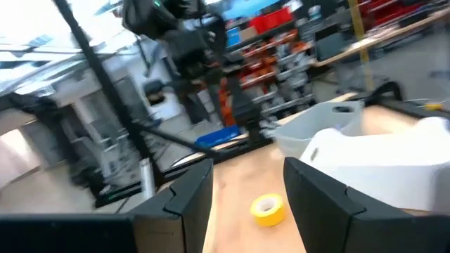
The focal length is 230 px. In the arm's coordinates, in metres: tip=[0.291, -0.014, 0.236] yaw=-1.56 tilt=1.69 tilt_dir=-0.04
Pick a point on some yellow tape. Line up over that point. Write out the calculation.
Yellow tape: pixel (268, 211)
Spot straight below the gripper: below the picture
Offset right in the picture ≈ -0.019 m
Offset up in the picture ≈ 0.261 m
Picture right, in the arm's axes = (cos(yaw), sin(yaw)) = (cos(-1.56), sin(-1.56)) = (0.011, -1.000)
Picture up, in the arm's axes = (-sin(yaw), cos(yaw)) = (1.000, 0.011)
Move = offset right × picture right + offset up × picture up = -0.019 × (0.011, -1.000) + 0.261 × (1.000, 0.011) = (0.261, 0.022) m
Target = tip + move = (0.291, -0.014) + (0.261, 0.022) = (0.552, 0.008) m
Length of the move = √(0.261² + 0.022²) = 0.262 m
Lined up already (within 0.02 m)? 0.262 ≥ 0.02, so no
